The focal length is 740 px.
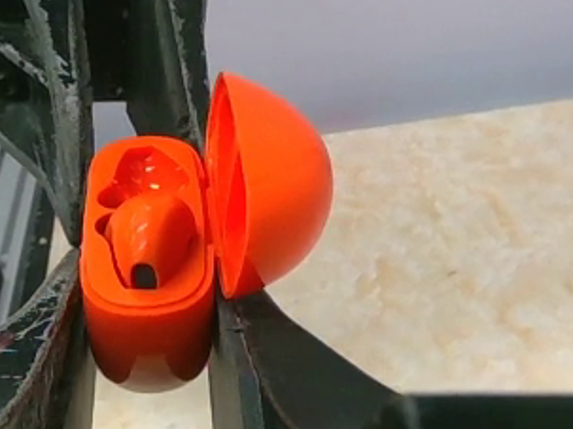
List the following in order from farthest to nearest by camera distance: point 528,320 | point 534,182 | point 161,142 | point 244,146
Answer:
1. point 534,182
2. point 528,320
3. point 161,142
4. point 244,146

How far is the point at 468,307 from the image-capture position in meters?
0.555

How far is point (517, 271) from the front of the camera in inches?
22.89

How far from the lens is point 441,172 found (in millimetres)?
681

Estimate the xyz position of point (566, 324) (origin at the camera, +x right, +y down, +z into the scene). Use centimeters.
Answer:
(18.8, 7.3, 53.9)

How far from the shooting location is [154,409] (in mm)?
496

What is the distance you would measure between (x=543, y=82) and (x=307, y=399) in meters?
0.811

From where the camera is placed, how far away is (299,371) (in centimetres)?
8.9

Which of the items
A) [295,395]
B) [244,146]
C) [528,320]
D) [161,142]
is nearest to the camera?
[295,395]

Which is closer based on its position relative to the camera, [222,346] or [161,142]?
[222,346]

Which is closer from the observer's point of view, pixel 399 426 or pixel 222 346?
pixel 399 426

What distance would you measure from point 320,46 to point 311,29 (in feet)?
0.071

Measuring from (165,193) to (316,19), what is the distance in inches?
25.54

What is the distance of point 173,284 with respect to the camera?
112 mm

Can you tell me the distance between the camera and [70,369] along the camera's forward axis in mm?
92

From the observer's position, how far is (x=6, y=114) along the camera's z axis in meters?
0.185

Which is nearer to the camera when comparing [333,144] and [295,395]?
[295,395]

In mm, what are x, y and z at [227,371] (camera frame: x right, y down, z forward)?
(-9, 22, 108)

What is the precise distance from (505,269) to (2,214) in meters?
0.435

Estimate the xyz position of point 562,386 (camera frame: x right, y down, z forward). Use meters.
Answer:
(0.171, 0.107, 0.499)

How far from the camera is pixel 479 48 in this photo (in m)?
0.790

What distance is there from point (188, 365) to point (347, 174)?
0.577 meters
